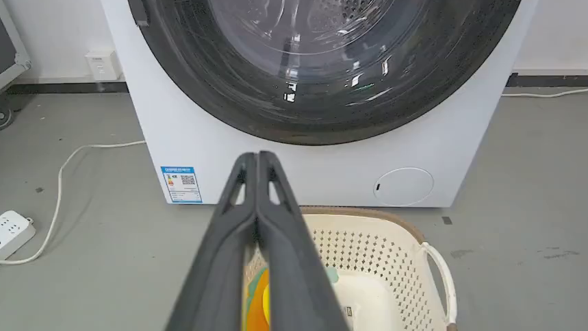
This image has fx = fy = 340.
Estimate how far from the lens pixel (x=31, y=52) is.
1074 millimetres.
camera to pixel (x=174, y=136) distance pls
601 millimetres.
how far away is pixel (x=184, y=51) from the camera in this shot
458 millimetres.
